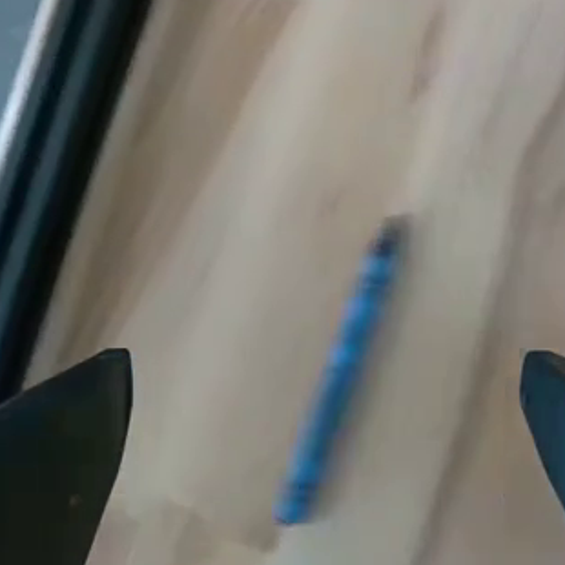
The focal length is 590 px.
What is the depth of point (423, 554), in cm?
16.0
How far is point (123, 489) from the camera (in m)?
0.18
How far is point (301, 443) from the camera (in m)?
0.17
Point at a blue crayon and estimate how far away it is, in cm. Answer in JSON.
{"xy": [383, 259], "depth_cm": 16.7}
